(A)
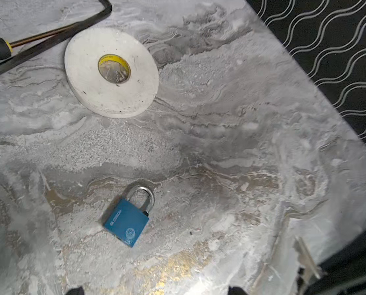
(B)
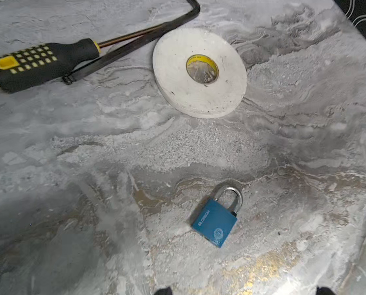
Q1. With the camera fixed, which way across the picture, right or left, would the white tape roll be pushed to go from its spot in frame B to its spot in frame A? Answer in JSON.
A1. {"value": "left"}

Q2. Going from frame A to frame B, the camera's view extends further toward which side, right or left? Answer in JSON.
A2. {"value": "left"}

